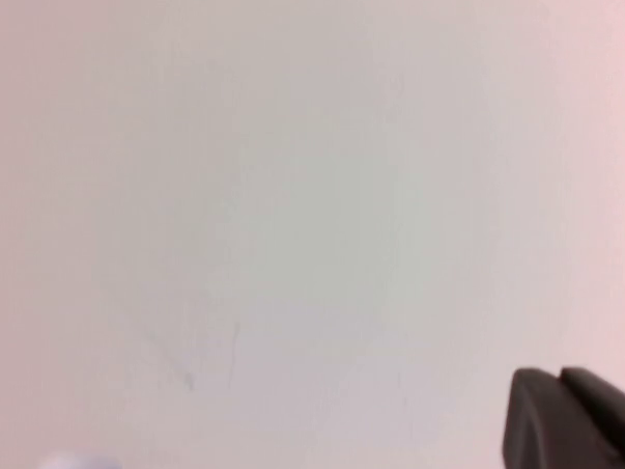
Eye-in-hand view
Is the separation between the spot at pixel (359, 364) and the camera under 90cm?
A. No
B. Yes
B. Yes
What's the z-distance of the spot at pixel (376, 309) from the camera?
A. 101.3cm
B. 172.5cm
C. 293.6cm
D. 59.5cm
D. 59.5cm
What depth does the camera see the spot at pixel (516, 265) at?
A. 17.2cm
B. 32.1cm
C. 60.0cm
C. 60.0cm
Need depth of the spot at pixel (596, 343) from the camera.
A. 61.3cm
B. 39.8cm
A. 61.3cm
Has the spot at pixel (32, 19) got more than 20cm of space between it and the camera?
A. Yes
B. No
A. Yes
